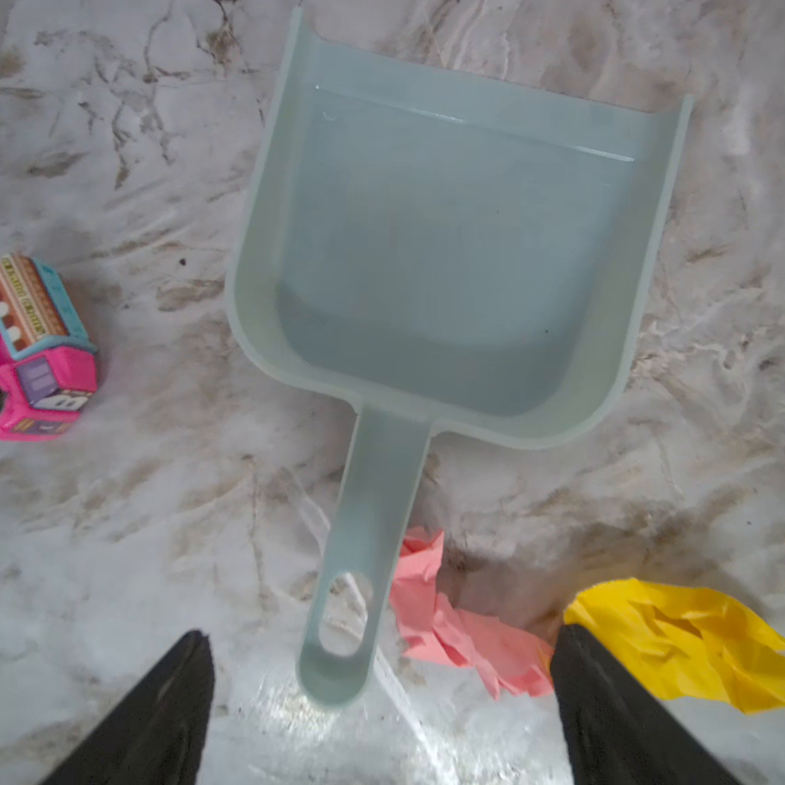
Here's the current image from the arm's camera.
Is a rightward sweep from the image centre the one that risks meeting the pink toy car? no
To help a person at the camera spot the pale dustpan, should I tell them it's right or left of the pink toy car? right
